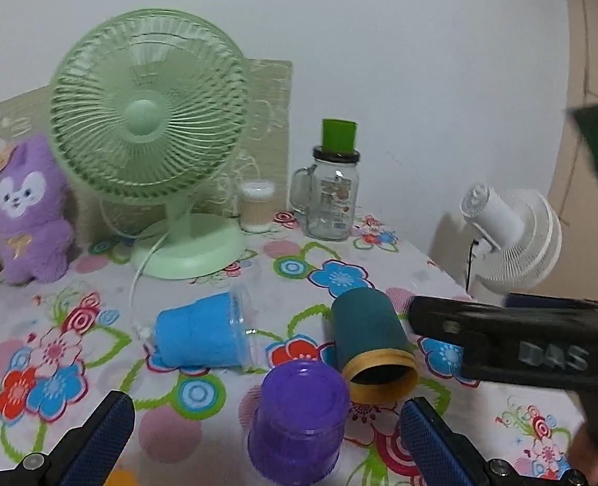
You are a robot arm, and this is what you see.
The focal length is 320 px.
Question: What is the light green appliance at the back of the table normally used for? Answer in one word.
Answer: Cooling

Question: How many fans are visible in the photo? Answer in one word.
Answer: Two

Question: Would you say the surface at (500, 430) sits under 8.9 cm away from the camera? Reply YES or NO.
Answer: NO.

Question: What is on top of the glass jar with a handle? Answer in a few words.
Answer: A green cup

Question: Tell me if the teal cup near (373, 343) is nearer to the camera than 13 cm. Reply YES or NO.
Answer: NO.

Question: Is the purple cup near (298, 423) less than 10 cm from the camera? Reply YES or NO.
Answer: NO.

